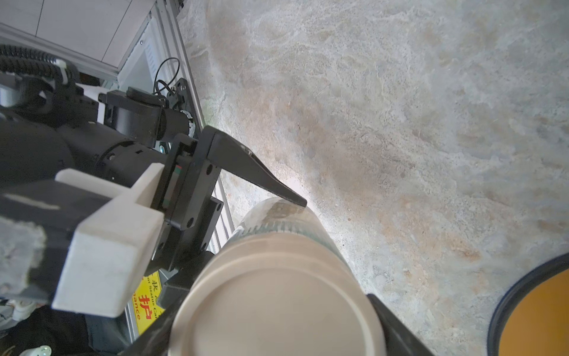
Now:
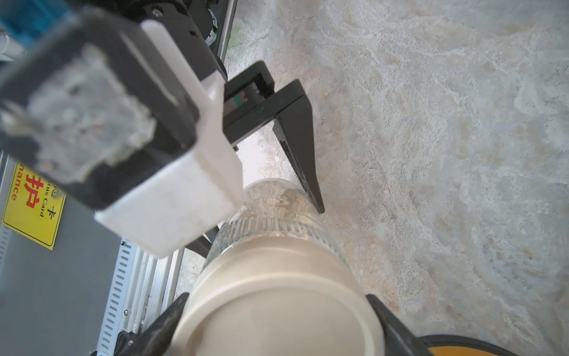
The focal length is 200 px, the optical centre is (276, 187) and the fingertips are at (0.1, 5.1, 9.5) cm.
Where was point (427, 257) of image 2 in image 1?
[475, 182]
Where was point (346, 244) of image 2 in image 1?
[381, 218]
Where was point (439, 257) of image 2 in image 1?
[487, 174]
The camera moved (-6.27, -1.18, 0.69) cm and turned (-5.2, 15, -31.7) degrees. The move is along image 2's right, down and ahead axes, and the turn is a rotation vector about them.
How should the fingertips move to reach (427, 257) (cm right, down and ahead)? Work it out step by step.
Match in image 1: (475, 182)
Lens distortion: small
Corrected for the turn = (475, 182) rotated by (5.2, -15, 31.7) degrees = (375, 240)
Disparity in x = 375 - 427 = -52 px
Pixels from centre = 375 - 276 = 99 px
Depth = (focal length · move right - pixels from centre · move ahead) / disparity = (200 · (-6.27) - 99 · 0.69) / (-52) = (-1254 - 68.31) / (-52) = -1322.31 / (-52) = 25.4 cm
Right of the camera ≈ 19.3 cm
Down from the camera ≈ 8.2 cm
From the fingertips = (right, down, depth) - fingertips = (19.3, 8.2, 25.4) - (0.1, 5.1, 9.5) = (19.2, 3.1, 15.9) cm
Between the fingers? no
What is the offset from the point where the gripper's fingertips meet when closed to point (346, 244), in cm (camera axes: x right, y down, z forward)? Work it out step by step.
Match in image 1: (381, 218)
Lens distortion: small
Corrected for the turn = (381, 218) rotated by (5.2, -15, 31.7) degrees = (299, 231)
Disparity in x = 299 - 346 = -47 px
Pixels from centre = 299 - 276 = 23 px
Depth = (focal length · move right - pixels from centre · move ahead) / disparity = (200 · (-6.27) - 23 · 0.69) / (-47) = (-1254 - 15.87) / (-47) = -1269.87 / (-47) = 27.0 cm
Right of the camera ≈ 9.5 cm
Down from the camera ≈ 7.1 cm
From the fingertips = (right, down, depth) - fingertips = (9.5, 7.1, 27.0) - (0.1, 5.1, 9.5) = (9.4, 2.0, 17.5) cm
Between the fingers? no
